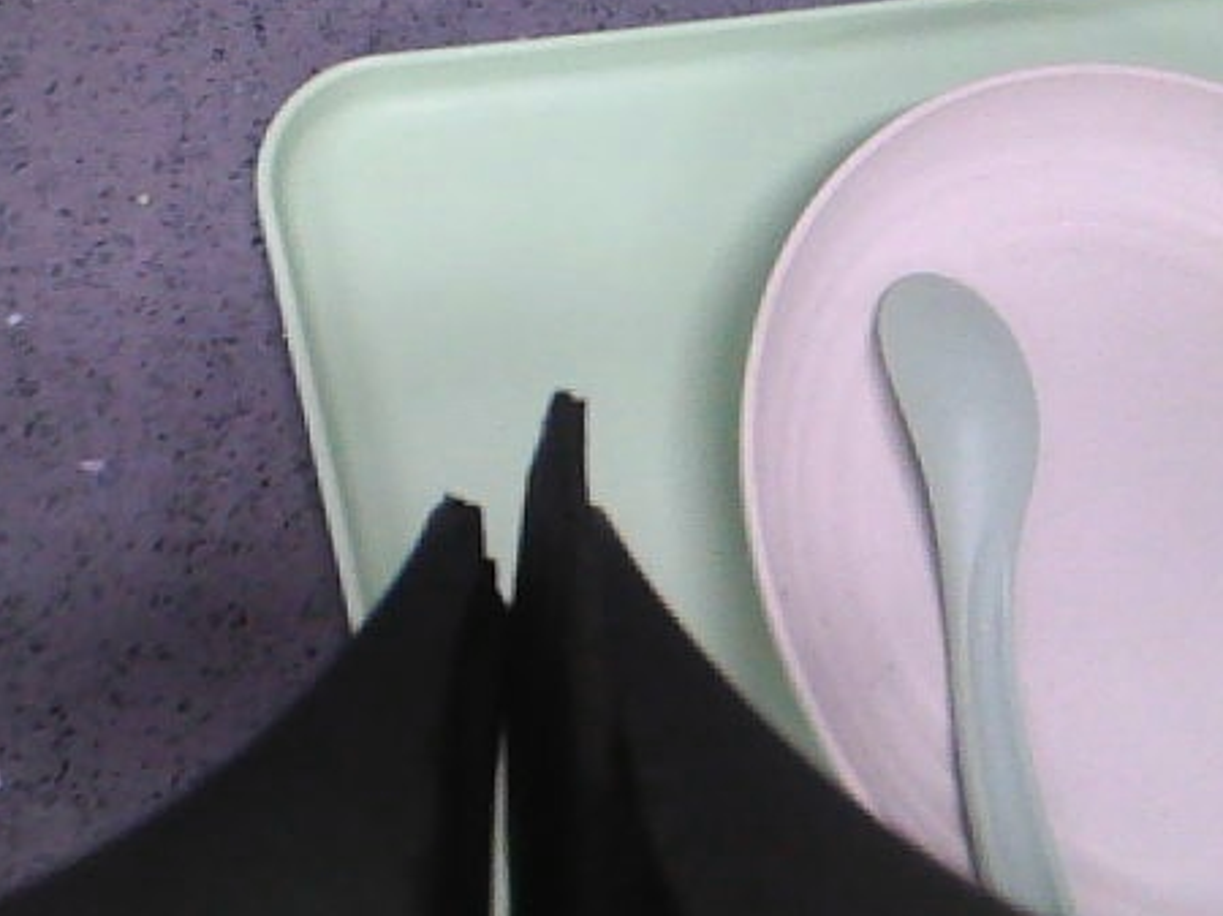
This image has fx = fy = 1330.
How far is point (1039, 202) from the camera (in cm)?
34.0
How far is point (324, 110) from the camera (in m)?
0.303
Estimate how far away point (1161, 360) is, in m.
0.335
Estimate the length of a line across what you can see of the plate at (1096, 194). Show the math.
Real size ≈ 18.6 cm
Edge pixels: (1072, 66), (1072, 887)
Size in the image = 887 − 66 = 821 px
